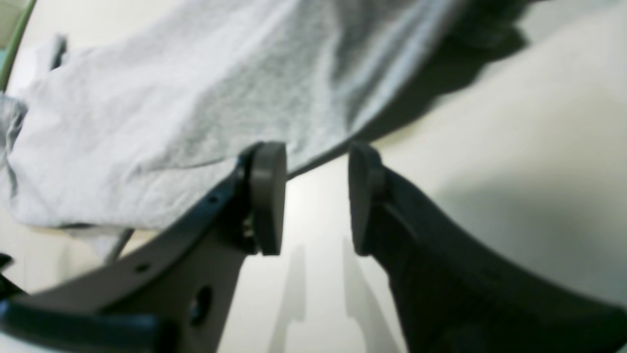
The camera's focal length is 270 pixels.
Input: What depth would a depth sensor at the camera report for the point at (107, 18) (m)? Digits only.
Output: 0.340
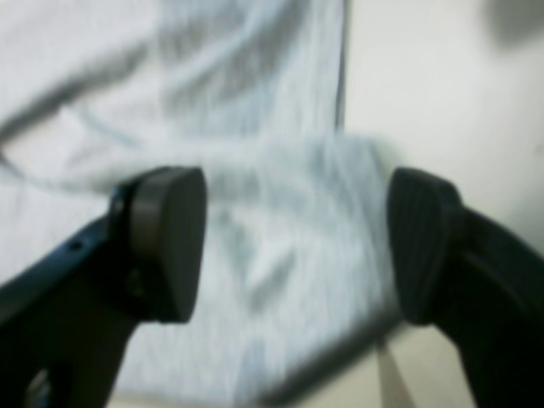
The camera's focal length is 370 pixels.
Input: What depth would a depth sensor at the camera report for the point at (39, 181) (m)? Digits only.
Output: 0.303
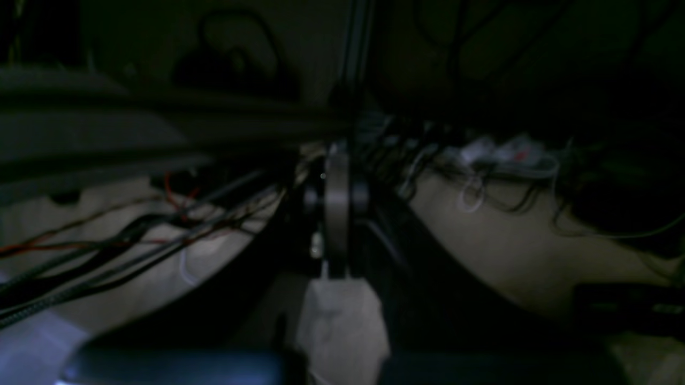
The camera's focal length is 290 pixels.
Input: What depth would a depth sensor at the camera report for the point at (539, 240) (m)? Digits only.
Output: 0.363
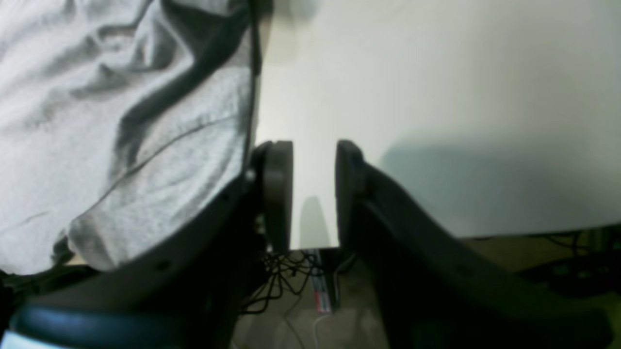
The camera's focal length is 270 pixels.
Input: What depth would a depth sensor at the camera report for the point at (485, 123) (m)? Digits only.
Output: 0.128
